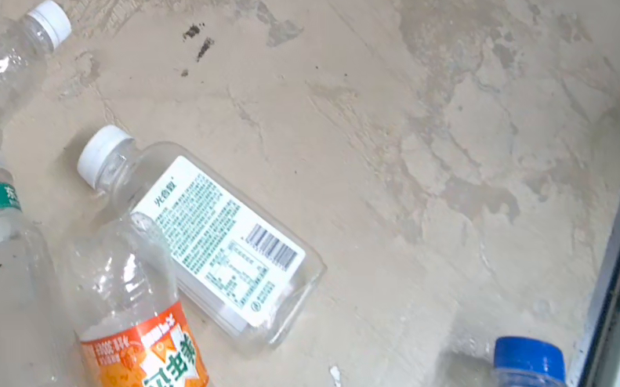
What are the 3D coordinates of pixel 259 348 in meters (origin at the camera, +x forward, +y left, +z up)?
(0.338, 0.034, -0.087)

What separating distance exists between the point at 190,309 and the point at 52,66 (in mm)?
202

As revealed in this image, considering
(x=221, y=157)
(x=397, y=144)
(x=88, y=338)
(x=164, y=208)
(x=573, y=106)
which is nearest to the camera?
(x=88, y=338)

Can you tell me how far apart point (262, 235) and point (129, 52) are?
18.0cm

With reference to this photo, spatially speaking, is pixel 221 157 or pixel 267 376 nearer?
pixel 267 376

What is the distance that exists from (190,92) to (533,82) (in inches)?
10.15

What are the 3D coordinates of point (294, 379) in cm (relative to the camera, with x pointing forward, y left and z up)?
(33.8, 1.4, -10.2)

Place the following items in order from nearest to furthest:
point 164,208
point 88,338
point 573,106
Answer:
point 88,338 < point 164,208 < point 573,106

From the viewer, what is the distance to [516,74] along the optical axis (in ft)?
1.550

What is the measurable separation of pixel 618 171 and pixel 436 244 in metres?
0.144

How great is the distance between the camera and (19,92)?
0.316 metres

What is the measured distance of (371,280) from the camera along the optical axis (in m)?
0.376

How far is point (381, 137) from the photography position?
0.419 m

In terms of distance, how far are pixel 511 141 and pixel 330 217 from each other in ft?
0.482

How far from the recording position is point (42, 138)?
344 mm

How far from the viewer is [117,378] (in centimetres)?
24.6

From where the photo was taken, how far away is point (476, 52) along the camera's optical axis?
1.548ft

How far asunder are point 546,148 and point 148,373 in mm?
327

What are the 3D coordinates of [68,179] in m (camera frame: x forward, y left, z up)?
(0.339, 0.165, 0.007)

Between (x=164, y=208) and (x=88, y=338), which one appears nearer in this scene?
(x=88, y=338)

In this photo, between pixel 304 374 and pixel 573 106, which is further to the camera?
pixel 573 106

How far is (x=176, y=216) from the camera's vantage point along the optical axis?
31.1 centimetres

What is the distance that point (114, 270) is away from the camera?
0.250 meters
